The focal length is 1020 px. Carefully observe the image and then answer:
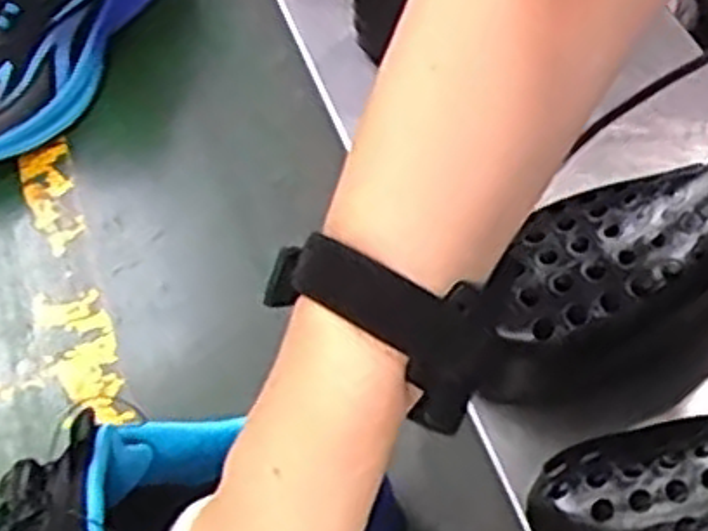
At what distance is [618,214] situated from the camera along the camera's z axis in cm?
45.7

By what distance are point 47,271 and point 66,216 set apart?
0.040 metres

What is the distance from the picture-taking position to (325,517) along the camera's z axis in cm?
30.6

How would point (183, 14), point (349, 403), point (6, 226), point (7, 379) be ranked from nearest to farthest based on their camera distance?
point (349, 403) < point (7, 379) < point (6, 226) < point (183, 14)

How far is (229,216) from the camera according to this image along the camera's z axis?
0.633 meters

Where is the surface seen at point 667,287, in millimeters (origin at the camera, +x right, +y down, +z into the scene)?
(140, 10, 446)

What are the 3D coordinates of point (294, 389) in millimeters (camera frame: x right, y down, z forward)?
(-17, 37, 313)

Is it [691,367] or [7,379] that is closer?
[691,367]

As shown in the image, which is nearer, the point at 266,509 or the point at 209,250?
the point at 266,509

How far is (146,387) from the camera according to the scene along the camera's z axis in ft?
1.893

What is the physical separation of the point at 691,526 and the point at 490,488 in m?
0.119

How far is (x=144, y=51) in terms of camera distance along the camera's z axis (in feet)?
2.406

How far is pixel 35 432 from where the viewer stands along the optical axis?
0.571 metres

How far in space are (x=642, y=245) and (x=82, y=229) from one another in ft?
1.149

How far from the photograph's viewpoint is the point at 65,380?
58.1 cm

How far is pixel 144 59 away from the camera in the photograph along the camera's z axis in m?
0.729

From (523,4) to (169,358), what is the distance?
357 millimetres

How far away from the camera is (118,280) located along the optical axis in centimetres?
61.7

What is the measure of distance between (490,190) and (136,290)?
13.76 inches

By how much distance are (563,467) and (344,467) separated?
17.8 cm

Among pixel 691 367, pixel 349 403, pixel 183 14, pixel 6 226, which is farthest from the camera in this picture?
pixel 183 14

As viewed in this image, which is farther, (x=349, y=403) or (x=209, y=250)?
(x=209, y=250)

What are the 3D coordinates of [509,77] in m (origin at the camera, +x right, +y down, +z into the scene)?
(0.045, -0.055, 0.294)
